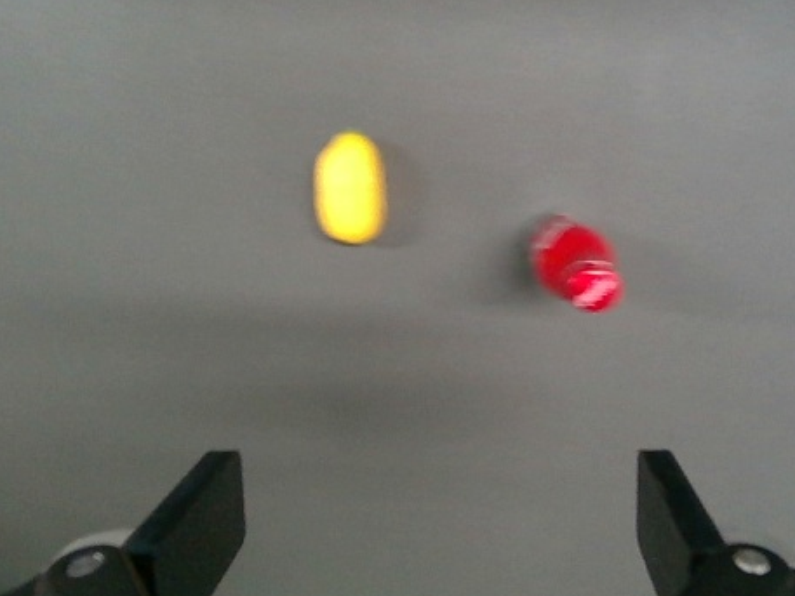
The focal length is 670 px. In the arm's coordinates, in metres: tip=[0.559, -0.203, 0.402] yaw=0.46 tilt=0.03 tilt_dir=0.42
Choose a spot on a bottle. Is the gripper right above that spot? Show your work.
Bottle: pixel (573, 254)
Going straight down, the gripper lands at: (452, 234)
Gap right in the picture ≈ 0.077 m
Gap up in the picture ≈ 0.005 m (as if seen from straight overhead; perspective puts the point's pixel below the landing spot)
Picture right, in the arm's axes = (cos(yaw), sin(yaw)) = (cos(0.46), sin(0.46)) = (0.896, 0.444)
Picture up, in the arm's axes = (-sin(yaw), cos(yaw)) = (-0.444, 0.896)
Move = gap right · picture right + gap up · picture up = 0.077 · (0.896, 0.444) + 0.005 · (-0.444, 0.896) = (0.067, 0.039) m
Target = tip + move = (0.559, -0.203) + (0.067, 0.039) = (0.626, -0.164) m
Length of the move = √(0.067² + 0.039²) = 0.078 m
Lined up (within 0.02 m)? 0.078 ≥ 0.02, so no
